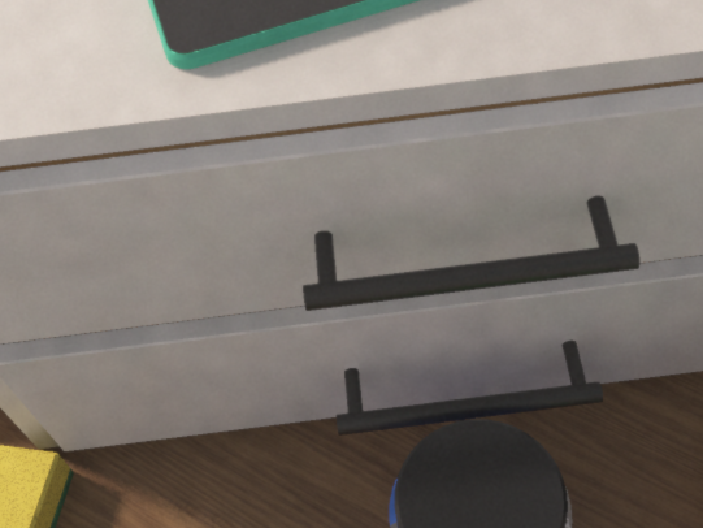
camera depth of the surface at (282, 78):
0.38 metres
camera depth of the surface at (389, 226):
0.43 metres
camera depth of the surface at (202, 428):
0.58 metres
camera depth of the surface at (161, 409):
0.55 metres
camera depth of the surface at (313, 96):
0.37 metres
camera depth of the surface at (402, 449):
0.59 metres
the surface at (157, 511) distance from viewpoint:
0.58 metres
point-to-point distance the surface at (313, 96)–the surface at (202, 428):
0.27 metres
